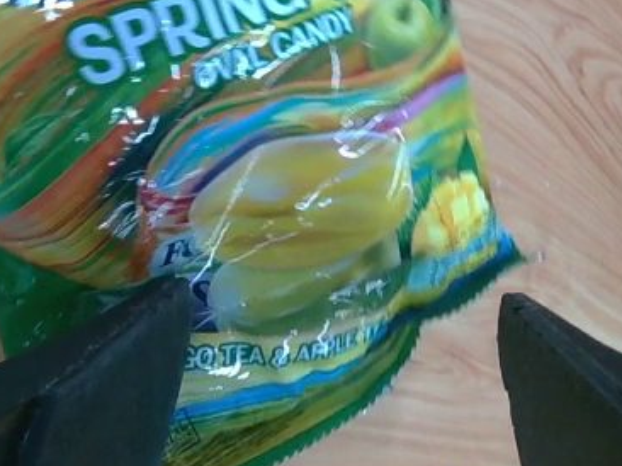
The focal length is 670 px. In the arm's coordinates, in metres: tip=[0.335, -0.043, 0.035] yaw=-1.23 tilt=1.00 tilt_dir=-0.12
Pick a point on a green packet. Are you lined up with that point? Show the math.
Green packet: pixel (152, 31)
Going straight down, the gripper lands at: (338, 299)
Gap right in the picture ≈ -0.046 m
Gap up in the picture ≈ 0.051 m
Picture right, in the arm's axes = (cos(yaw), sin(yaw)) = (cos(-1.23), sin(-1.23)) = (0.334, -0.942)
Picture up, in the arm's axes = (-sin(yaw), cos(yaw)) = (0.942, 0.334)
Move = gap right × picture right + gap up × picture up = -0.046 × (0.334, -0.942) + 0.051 × (0.942, 0.334) = (0.033, 0.060) m
Goal = tip + move = (0.335, -0.043) + (0.033, 0.060) = (0.368, 0.017) m
Length of the move = √(0.033² + 0.060²) = 0.068 m
Lined up (within 0.02 m)? 0.068 ≥ 0.02, so no
